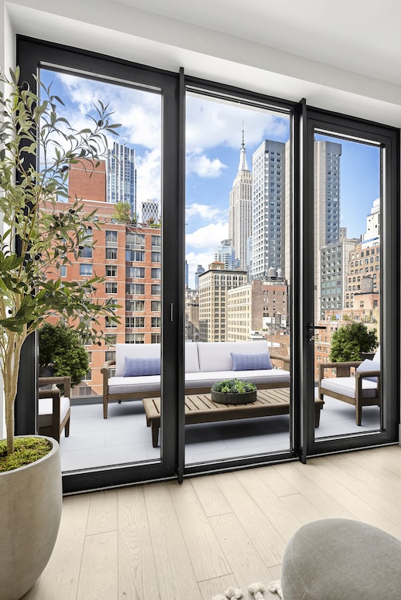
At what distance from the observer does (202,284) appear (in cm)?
267

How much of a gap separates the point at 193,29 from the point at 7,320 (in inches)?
84.8

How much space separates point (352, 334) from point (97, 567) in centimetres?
247

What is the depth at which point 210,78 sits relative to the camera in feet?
8.52

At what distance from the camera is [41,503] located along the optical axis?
1413 millimetres

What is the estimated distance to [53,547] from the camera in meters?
1.48

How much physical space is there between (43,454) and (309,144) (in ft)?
9.07

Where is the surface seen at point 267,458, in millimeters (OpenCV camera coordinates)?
(499, 1184, 2703)

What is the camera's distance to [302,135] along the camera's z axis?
2.83 metres

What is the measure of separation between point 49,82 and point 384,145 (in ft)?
8.86

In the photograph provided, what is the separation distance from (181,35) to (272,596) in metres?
2.96

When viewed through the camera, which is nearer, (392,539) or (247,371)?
(392,539)

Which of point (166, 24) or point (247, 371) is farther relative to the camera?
point (247, 371)

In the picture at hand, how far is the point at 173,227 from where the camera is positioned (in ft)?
8.25

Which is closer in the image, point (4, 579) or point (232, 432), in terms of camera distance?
point (4, 579)

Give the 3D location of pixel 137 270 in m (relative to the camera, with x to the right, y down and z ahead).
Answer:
(-0.42, -0.20, 2.48)

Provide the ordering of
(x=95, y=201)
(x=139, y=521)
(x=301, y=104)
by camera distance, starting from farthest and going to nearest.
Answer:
1. (x=301, y=104)
2. (x=95, y=201)
3. (x=139, y=521)

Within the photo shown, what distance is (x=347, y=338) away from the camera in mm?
3091

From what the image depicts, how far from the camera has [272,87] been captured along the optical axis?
2689 mm

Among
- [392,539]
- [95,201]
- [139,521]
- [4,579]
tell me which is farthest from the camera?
[95,201]

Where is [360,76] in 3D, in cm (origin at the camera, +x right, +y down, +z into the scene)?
(120, -168, 278)

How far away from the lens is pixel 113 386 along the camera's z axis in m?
2.48

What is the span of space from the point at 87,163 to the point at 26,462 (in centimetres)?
183
